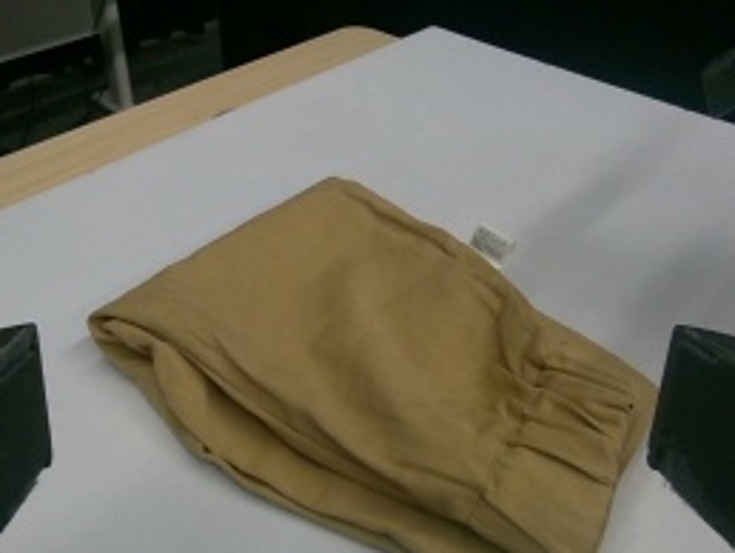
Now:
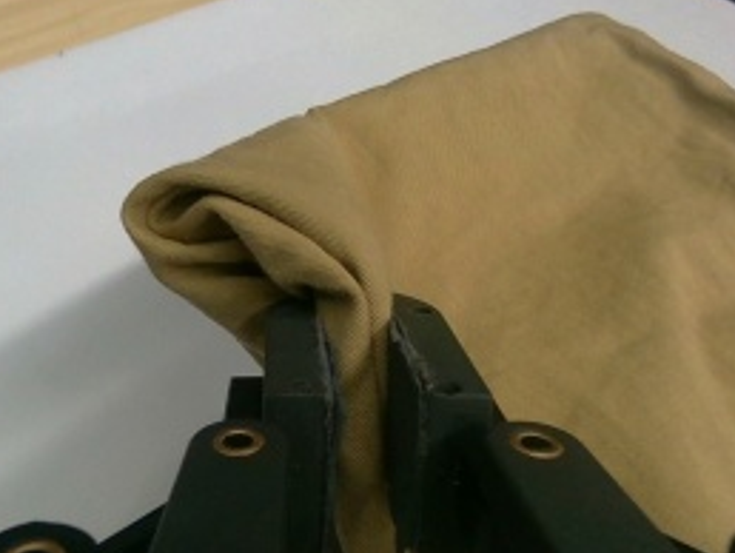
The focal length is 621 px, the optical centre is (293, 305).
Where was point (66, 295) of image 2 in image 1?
[99, 298]
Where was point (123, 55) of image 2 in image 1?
[131, 168]
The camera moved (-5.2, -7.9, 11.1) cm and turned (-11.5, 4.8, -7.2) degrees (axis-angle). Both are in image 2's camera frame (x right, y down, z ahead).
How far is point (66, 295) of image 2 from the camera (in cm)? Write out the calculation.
Match in image 1: (99, 298)
Lens distortion: small
With the camera's turn undone = (99, 298) rotated by (11.5, -4.8, 7.2) degrees = (45, 140)
Shift in y = 140 - 295 = -155 px
Pixels from centre = 140 - 305 = -165 px
Depth = (focal length * move down - pixels from centre * move ahead) / shift = (621 * (-7.9) - (-165) * 11.1) / (-155) = (-4905.9 - (-1831.5)) / (-155) = -3074.4 / (-155) = 19.8 cm
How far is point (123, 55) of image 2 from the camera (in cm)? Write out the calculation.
Match in image 1: (131, 168)
Lens distortion: small
With the camera's turn undone = (131, 168) rotated by (11.5, -4.8, 7.2) degrees = (89, -1)
Shift in y = -1 - 55 = -56 px
Pixels from centre = -1 - 305 = -306 px
Depth = (focal length * move down - pixels from centre * move ahead) / shift = (621 * (-7.9) - (-306) * 11.1) / (-56) = (-4905.9 - (-3396.6)) / (-56) = -1509.3 / (-56) = 27.0 cm
